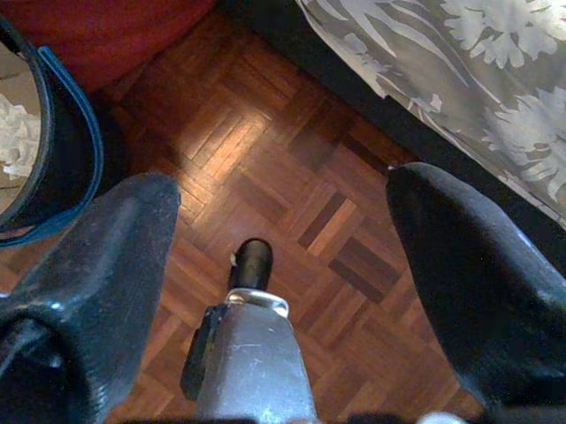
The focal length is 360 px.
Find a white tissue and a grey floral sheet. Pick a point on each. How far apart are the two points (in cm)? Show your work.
White tissue: at (20, 127), depth ≈ 45.5 cm
Grey floral sheet: at (476, 66), depth ≈ 30.0 cm
Offset across the image ≈ 50.0 cm
Depth offset = 45.5 - 30.0 = 15.5 cm
Distance = √(offset across the image² + depth offset²) = √(50.0² + 15.5²) = 52.3 cm
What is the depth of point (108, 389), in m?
0.064
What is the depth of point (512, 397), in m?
0.060
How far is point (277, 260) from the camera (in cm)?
65.6
